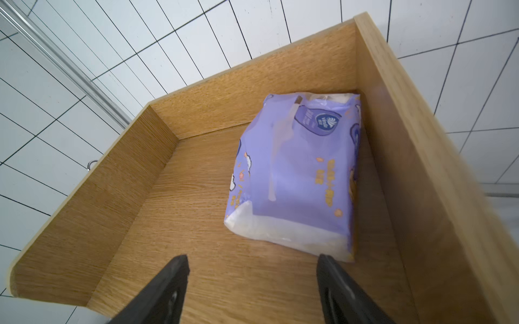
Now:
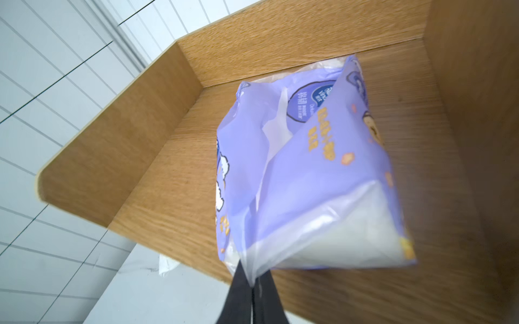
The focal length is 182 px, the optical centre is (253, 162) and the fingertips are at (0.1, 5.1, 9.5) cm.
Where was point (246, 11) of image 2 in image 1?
[210, 81]
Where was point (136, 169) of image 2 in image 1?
[115, 236]
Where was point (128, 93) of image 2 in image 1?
[103, 164]
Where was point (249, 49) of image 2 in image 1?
[217, 108]
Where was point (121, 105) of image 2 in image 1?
[97, 178]
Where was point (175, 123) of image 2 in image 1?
[152, 180]
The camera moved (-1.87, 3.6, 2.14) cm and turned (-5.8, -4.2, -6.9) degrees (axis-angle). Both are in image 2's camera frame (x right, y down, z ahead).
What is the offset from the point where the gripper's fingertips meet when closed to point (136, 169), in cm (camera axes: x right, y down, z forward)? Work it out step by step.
Same point in image 1: (115, 236)
Lens distortion: small, but non-square pixels can throw off triangulation
Estimated depth ≈ 23.5 cm
Right of the camera = (x - centre x) × depth / focal length = (136 - 253) × 23.5 / 182 = -15.1 cm
Down from the camera = (y - centre y) × depth / focal length = (169 - 162) × 23.5 / 182 = 0.9 cm
Offset = (right, down, depth) - fingertips = (-15.1, 0.9, 23.5) - (0.1, 5.1, 9.5) = (-15.2, -4.2, 14.0) cm
Between the fingers? no
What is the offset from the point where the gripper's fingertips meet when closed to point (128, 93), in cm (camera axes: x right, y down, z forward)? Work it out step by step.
Same point in image 1: (103, 164)
Lens distortion: small, but non-square pixels can throw off triangulation
Estimated depth ≈ 22.6 cm
Right of the camera ≈ -15.6 cm
Down from the camera ≈ -7.9 cm
Offset = (right, down, depth) - fingertips = (-15.6, -7.9, 22.6) - (0.1, 5.1, 9.5) = (-15.7, -13.0, 13.1) cm
Between the fingers? no
